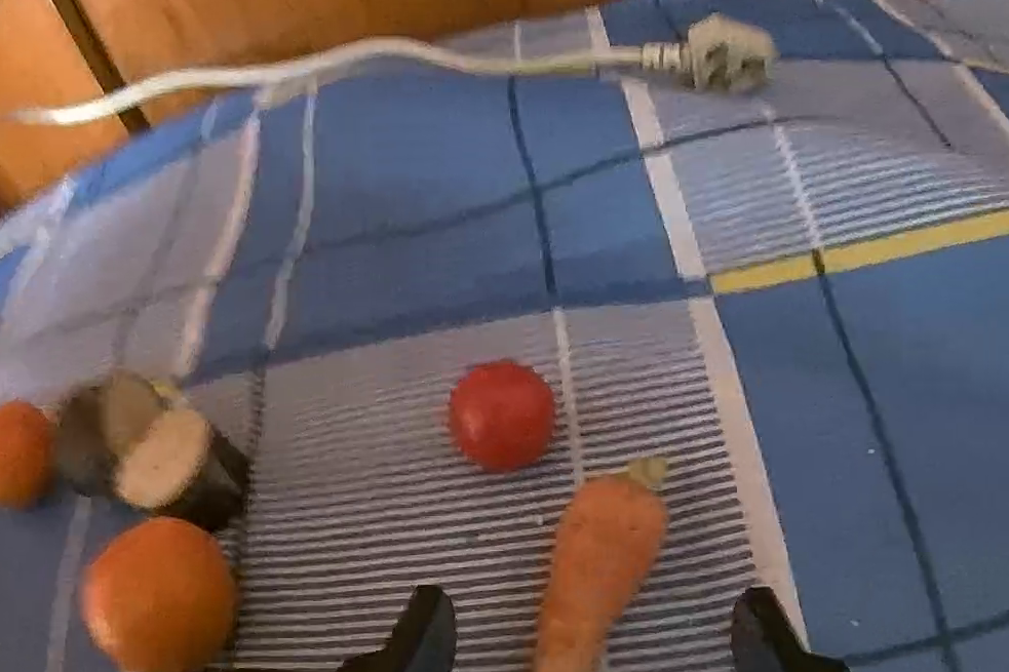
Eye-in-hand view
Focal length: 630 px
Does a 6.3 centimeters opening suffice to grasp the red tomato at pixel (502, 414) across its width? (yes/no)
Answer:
yes
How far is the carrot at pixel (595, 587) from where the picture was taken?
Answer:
124 millimeters
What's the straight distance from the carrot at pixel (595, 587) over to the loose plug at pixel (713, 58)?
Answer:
203 millimeters
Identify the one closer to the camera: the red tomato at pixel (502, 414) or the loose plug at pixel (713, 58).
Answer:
the red tomato
